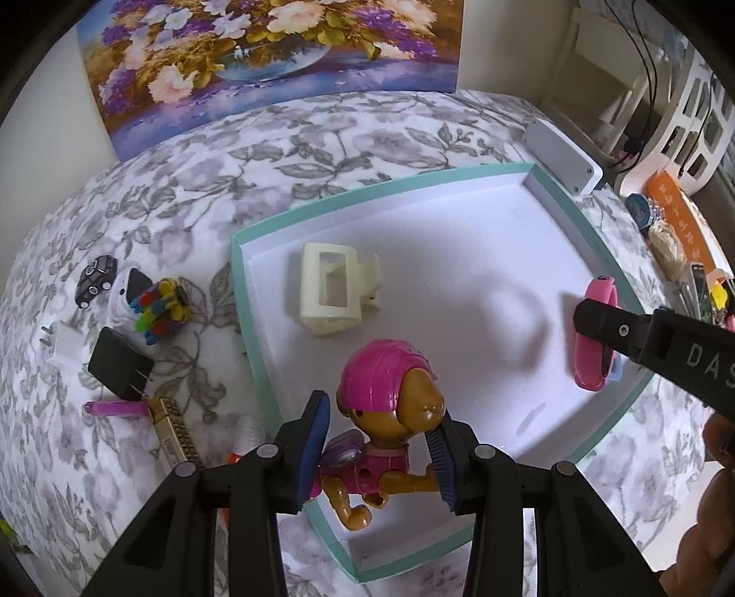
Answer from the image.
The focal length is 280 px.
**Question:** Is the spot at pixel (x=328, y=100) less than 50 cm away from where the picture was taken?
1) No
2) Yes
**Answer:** 2) Yes

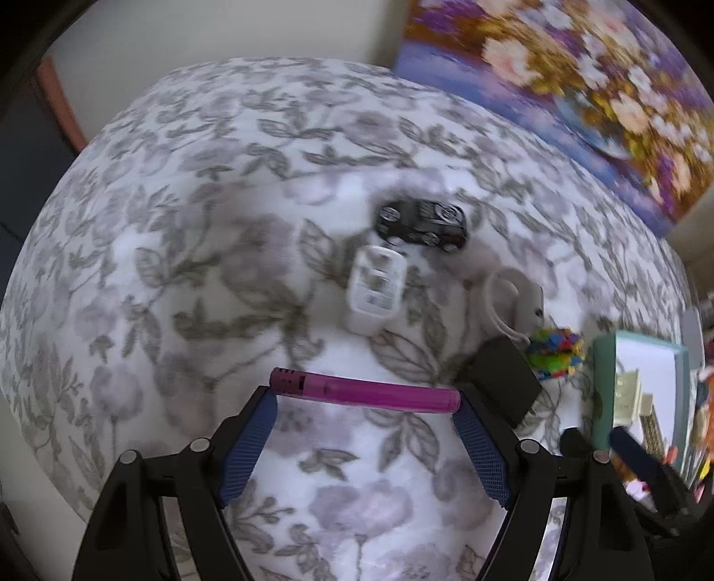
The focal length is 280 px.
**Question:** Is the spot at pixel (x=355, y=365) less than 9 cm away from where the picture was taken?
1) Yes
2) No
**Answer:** 2) No

